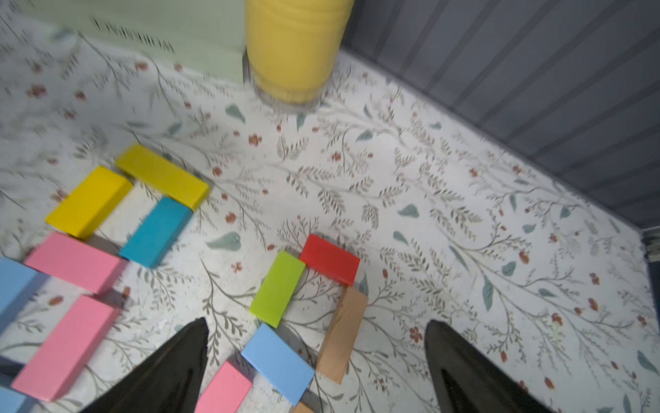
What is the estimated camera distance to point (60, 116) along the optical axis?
0.25 meters

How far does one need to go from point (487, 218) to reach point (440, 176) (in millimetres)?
85

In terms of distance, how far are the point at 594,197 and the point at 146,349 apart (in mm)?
707

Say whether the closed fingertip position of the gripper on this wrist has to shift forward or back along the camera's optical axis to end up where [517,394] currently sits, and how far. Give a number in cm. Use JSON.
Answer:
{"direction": "back", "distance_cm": 3.6}

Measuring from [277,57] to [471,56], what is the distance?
1.039 ft

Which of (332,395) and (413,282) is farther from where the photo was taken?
(413,282)

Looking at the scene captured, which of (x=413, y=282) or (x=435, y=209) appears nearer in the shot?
(x=413, y=282)

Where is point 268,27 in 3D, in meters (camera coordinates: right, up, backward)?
(-0.050, 0.157, -0.223)

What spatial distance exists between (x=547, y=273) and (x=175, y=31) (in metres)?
0.57

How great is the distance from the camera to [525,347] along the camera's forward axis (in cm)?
26.8

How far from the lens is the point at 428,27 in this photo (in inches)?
14.32

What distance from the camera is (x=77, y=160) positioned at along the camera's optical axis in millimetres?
237

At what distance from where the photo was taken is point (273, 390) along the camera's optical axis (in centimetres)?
20.0

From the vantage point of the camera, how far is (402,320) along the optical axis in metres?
0.25

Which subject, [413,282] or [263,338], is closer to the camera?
[263,338]

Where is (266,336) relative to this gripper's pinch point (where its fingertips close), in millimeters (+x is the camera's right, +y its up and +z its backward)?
(-48, -58, -107)

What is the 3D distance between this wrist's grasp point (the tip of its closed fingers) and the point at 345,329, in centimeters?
14.0

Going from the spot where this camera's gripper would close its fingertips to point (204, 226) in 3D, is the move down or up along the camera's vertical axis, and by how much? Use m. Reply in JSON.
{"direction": "up", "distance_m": 0.027}

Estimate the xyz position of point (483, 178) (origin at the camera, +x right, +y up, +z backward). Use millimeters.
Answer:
(255, 35, -360)

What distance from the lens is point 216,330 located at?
20.8 centimetres

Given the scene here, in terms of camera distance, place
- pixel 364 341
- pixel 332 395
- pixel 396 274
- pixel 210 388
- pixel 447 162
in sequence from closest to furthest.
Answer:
pixel 210 388
pixel 332 395
pixel 364 341
pixel 396 274
pixel 447 162

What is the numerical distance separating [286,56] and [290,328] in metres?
0.26

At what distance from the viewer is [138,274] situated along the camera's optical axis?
211 millimetres

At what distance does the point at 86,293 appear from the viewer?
19.6 centimetres

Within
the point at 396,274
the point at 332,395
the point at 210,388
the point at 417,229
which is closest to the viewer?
the point at 210,388

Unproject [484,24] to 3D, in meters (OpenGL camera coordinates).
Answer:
(0.236, 0.238, -0.331)

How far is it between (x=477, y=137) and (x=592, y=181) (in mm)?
230
